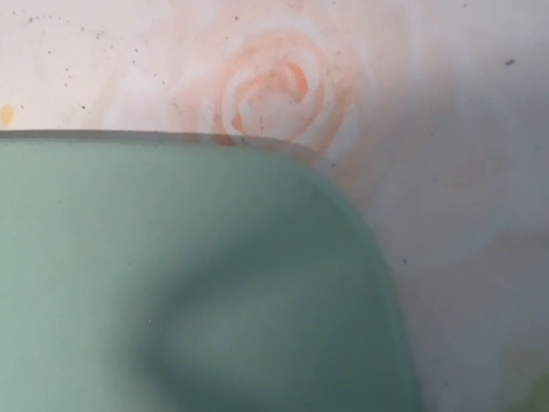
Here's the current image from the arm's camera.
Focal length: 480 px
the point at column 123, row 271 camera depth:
5.0 inches
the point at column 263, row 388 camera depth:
4.5 inches
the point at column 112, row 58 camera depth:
5.2 inches
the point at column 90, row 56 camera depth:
5.3 inches
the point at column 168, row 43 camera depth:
5.1 inches
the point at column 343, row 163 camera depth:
4.5 inches
